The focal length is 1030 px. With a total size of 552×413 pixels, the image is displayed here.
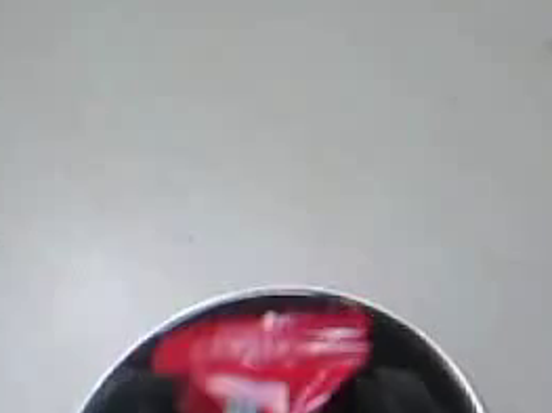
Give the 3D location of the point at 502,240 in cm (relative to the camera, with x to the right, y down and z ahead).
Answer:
(5.7, 0.8, 25.9)

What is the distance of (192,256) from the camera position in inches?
10.88

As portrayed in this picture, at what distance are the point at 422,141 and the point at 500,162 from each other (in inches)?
0.89

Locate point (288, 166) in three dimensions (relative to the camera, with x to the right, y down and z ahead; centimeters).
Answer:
(0.4, -1.1, 28.9)

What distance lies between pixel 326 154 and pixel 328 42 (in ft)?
0.152

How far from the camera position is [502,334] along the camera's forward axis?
0.796ft

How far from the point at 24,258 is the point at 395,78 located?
0.388 feet

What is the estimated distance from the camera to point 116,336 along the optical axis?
26.5 centimetres

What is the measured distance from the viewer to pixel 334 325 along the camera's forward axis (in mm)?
115

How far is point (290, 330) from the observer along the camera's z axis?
114mm

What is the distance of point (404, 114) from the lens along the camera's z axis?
0.960ft

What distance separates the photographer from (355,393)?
113 millimetres

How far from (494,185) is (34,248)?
0.127 m

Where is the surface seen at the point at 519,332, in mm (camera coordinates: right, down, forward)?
(56, 29, 242)

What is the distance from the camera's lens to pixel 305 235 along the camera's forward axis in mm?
273

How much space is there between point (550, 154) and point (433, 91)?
0.040m

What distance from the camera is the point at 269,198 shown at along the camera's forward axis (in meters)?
0.283

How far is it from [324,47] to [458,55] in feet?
0.137
